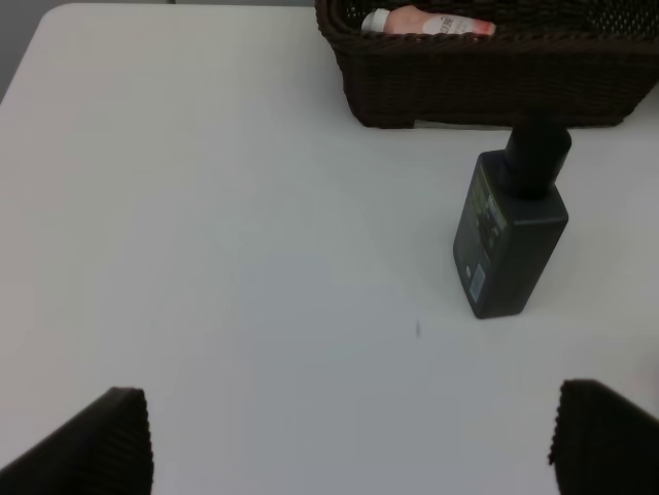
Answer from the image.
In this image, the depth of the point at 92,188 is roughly 20 inches.
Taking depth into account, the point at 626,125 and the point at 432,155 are 7 inches apart.
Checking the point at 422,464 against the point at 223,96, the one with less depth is the point at 422,464.
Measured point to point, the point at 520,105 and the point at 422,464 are 12 inches apart.
